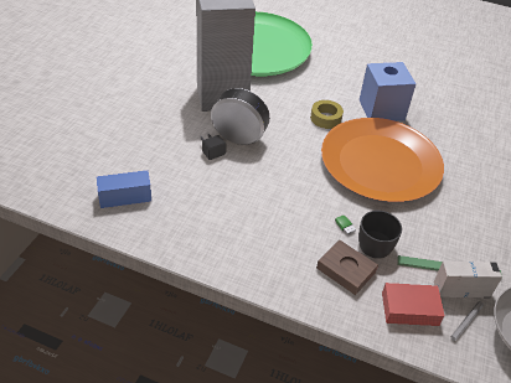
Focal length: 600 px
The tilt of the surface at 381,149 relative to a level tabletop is 0°.
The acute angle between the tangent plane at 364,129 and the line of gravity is 69°.
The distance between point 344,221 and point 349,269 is 8.3 centimetres.
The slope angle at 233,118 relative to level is 90°.
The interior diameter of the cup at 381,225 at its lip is 5.0 centimetres.
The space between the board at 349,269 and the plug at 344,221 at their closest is 2.4 centimetres.
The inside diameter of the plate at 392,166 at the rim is 17.9 centimetres.
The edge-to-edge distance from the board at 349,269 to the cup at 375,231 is 1.2 centimetres.
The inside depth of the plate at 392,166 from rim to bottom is 1.2 centimetres.
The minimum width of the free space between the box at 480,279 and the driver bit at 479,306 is 0.7 centimetres.
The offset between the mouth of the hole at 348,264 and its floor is 0.5 centimetres.
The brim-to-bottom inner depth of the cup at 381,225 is 3.6 centimetres.
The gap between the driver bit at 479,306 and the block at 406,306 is 1.7 centimetres.
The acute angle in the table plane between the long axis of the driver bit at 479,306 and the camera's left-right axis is 47°.
